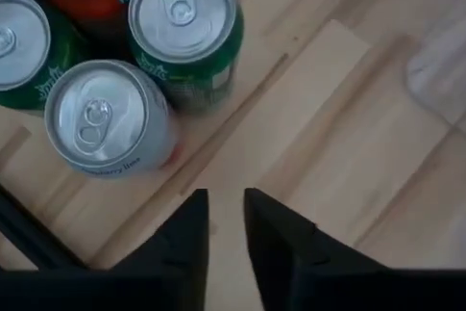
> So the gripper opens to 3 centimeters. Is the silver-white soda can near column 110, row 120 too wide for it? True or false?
True
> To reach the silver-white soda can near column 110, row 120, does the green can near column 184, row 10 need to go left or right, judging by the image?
left
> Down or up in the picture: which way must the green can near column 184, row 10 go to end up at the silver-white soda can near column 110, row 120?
down
